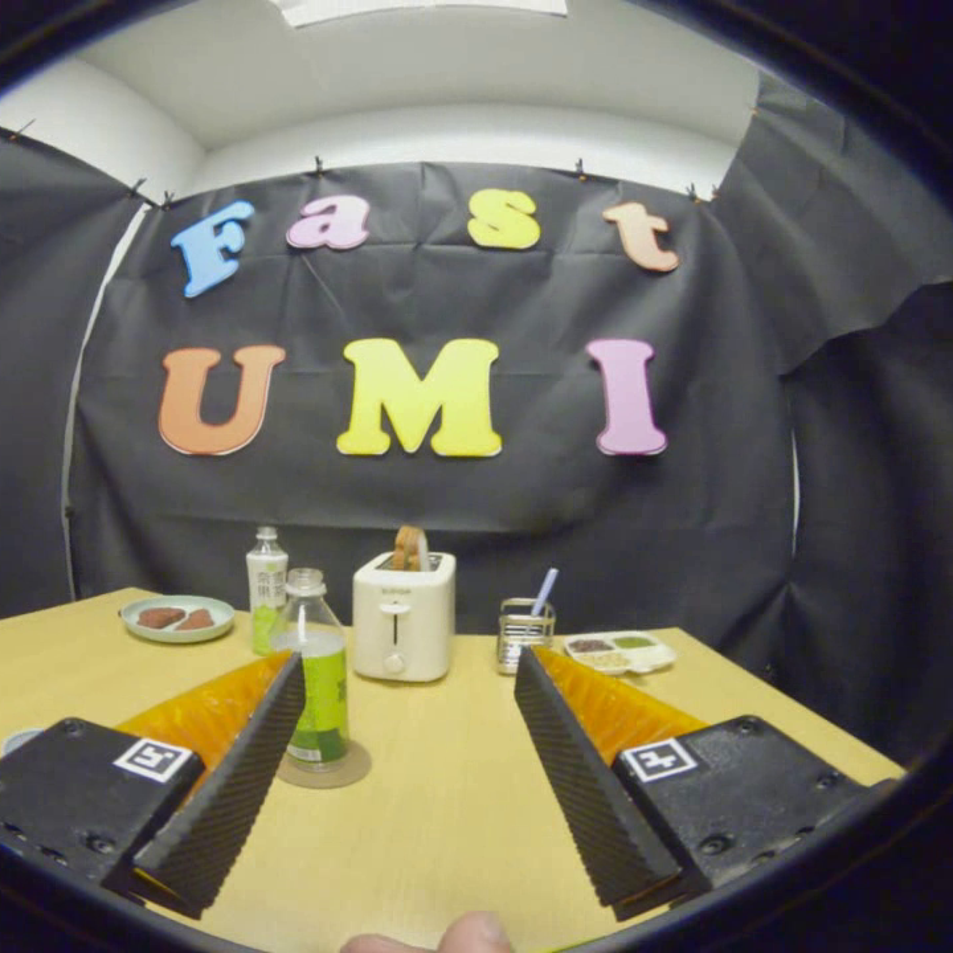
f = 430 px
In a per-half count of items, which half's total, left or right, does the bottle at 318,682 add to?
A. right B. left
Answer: B
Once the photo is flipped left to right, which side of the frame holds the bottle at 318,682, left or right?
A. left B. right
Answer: B
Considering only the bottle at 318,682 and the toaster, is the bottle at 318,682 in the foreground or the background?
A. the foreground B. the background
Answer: A
